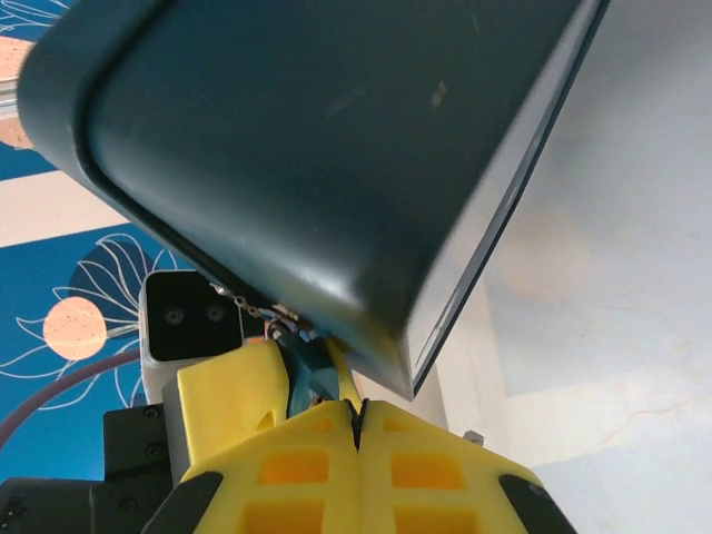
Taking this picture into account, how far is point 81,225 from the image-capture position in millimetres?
719

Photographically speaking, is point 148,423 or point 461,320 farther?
point 461,320

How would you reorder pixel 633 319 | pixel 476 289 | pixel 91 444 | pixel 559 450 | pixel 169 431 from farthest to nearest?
pixel 91 444 → pixel 476 289 → pixel 559 450 → pixel 633 319 → pixel 169 431

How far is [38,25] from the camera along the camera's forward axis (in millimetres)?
567

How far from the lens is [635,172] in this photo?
16.7 cm

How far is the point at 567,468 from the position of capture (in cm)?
27.7

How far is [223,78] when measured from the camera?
6.8 cm

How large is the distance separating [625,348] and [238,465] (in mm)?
191

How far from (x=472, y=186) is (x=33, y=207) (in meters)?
0.857

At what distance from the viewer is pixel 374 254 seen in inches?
2.40

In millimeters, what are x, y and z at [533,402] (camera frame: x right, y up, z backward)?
(129, -97, -311)

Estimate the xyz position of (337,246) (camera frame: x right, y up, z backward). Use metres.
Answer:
(-0.002, 0.003, -0.062)

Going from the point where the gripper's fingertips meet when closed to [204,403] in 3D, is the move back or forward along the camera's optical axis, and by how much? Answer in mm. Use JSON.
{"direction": "forward", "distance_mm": 25}

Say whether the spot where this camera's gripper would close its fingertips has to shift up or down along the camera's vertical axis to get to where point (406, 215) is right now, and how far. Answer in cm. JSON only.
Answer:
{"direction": "up", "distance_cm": 4.1}

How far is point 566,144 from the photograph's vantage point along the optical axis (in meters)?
0.209

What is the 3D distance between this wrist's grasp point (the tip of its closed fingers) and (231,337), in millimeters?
124

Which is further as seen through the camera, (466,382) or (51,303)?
(51,303)

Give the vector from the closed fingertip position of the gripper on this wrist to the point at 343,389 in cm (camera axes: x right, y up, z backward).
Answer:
(-0.4, 0.4, -1.2)

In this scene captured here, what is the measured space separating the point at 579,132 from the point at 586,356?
11.5 cm

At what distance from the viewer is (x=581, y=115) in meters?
0.194

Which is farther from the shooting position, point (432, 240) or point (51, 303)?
point (51, 303)

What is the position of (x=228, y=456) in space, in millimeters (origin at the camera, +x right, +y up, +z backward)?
(-20, -30, -68)

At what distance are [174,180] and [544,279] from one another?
0.782 feet

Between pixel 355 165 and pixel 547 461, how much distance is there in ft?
1.044

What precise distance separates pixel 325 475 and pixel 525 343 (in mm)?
269

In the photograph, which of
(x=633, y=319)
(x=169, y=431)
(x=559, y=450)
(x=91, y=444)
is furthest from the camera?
(x=91, y=444)

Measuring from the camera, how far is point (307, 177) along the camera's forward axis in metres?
0.064
